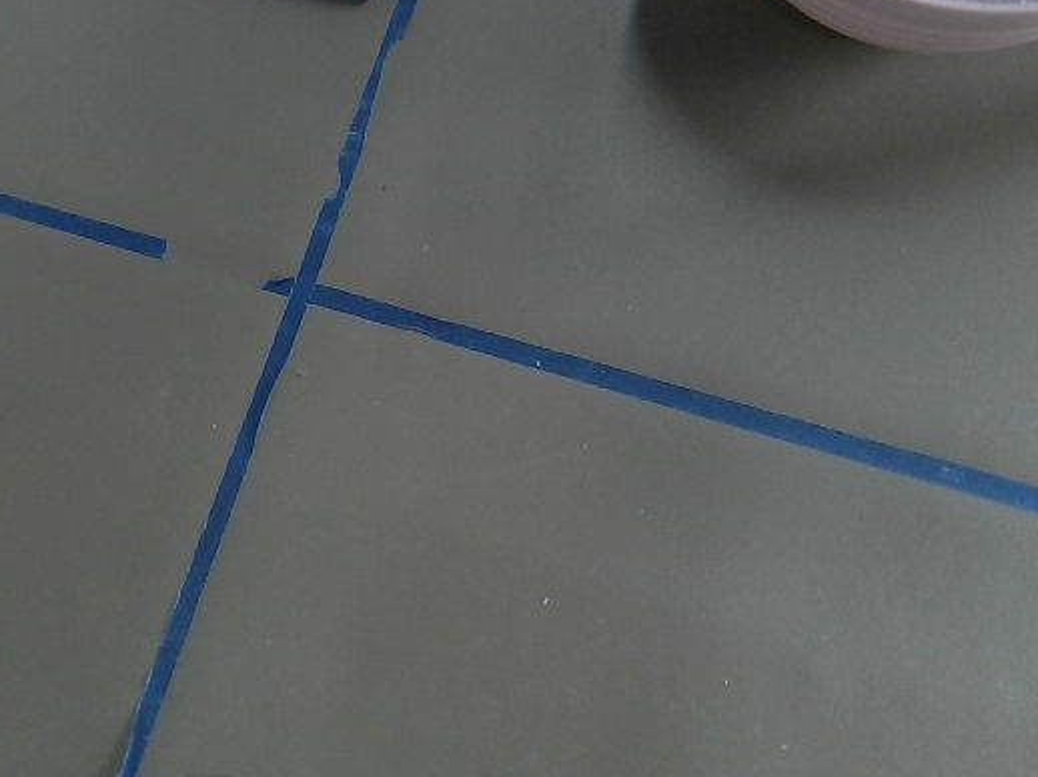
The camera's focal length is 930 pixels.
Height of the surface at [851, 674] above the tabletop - 0.0 cm
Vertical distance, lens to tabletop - 39.6 cm
